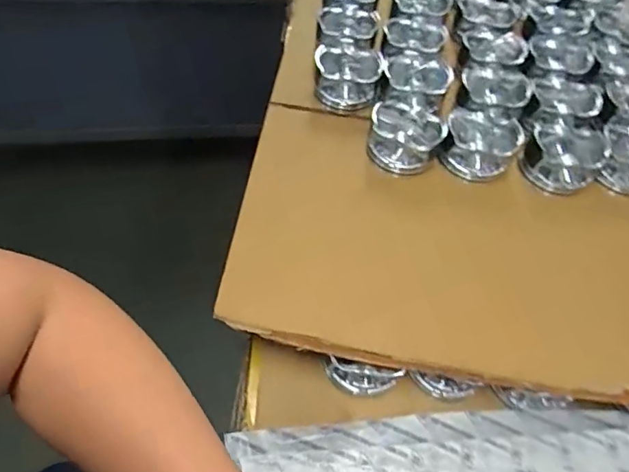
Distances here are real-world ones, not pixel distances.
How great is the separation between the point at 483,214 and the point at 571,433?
25.6cm

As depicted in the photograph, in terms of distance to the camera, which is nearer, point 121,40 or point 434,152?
point 434,152

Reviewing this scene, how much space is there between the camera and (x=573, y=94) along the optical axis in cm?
58.4

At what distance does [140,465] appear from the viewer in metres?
0.28

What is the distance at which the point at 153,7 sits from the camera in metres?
1.15

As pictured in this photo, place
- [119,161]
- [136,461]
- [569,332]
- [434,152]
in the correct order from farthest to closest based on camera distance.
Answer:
1. [119,161]
2. [569,332]
3. [434,152]
4. [136,461]

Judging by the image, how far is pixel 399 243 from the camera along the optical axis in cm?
62.3

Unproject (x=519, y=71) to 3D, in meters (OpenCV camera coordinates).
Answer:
(0.257, -0.206, 0.612)

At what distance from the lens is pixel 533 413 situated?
467 millimetres

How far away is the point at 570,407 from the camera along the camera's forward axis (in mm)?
462

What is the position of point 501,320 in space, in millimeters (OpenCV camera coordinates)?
(239, 108, 628)

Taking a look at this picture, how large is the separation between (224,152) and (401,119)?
3.557ft

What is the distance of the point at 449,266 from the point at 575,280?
0.15m

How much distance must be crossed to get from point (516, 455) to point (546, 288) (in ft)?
0.78

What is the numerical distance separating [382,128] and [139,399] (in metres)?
0.39

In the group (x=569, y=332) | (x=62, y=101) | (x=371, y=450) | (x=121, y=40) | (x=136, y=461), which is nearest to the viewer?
(x=136, y=461)

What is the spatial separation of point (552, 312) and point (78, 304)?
0.55m

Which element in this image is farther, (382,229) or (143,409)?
(382,229)

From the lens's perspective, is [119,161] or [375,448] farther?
[119,161]

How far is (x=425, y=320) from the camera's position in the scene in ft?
2.12

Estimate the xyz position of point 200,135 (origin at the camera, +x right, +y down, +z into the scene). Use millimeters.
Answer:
(-357, -313, 1510)

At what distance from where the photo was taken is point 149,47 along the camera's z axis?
1.26 meters

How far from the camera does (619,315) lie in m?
0.58
